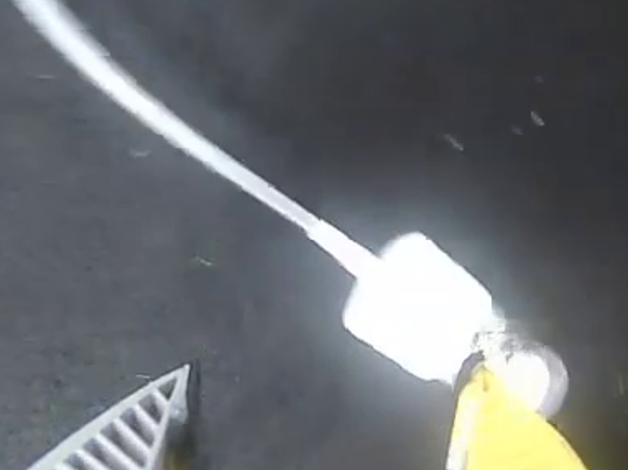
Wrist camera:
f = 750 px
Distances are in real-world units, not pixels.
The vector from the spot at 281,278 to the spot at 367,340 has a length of 24 millimeters.
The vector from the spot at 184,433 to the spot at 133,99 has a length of 69 millimeters.
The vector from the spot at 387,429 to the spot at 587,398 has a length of 45 millimeters.
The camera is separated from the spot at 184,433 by 115 millimeters.
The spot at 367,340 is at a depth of 165 millimeters.
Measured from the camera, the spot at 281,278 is 160 millimeters away.
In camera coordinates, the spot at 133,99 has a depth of 149 millimeters.
